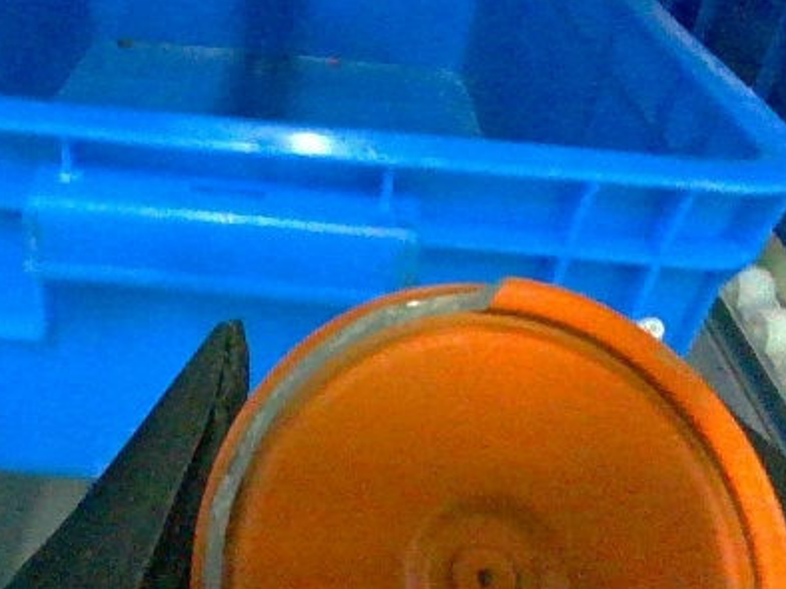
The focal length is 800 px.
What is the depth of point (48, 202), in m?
0.20
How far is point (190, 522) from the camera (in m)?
0.06
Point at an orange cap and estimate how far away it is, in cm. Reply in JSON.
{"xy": [495, 480], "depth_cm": 6.2}
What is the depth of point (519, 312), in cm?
6.5
